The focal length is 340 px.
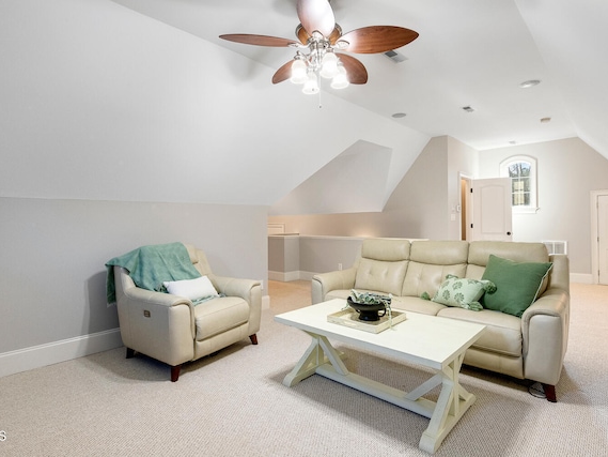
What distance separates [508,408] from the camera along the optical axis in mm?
2115

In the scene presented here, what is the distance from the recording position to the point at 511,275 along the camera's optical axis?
264 centimetres

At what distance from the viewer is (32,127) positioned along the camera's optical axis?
253 cm

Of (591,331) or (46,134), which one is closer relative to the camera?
(46,134)

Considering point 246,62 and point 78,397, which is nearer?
point 78,397

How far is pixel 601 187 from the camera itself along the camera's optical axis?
574cm

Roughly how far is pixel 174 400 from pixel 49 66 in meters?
2.34

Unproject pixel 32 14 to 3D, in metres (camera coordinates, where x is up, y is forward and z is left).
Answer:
(1.25, 2.06, 1.59)

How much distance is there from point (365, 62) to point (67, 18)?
7.22ft

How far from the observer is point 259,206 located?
470 centimetres

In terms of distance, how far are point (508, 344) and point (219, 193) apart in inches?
126

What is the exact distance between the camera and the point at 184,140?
10.7 ft

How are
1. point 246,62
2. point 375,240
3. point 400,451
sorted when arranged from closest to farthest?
point 400,451 < point 246,62 < point 375,240

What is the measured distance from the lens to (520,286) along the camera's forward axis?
2.54 m

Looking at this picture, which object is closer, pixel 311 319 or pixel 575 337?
pixel 311 319

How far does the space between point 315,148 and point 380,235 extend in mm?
2788

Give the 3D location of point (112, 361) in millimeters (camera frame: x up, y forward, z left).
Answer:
(-1131, 2984, 1630)

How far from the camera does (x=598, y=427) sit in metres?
1.91

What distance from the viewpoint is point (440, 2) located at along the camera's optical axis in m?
2.19

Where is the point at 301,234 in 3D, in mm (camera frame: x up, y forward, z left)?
(-139, 7534, 41)

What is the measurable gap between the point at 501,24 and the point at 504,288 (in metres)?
1.94

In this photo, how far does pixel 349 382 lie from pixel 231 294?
4.70 ft

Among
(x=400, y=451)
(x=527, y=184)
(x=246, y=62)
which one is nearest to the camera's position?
(x=400, y=451)
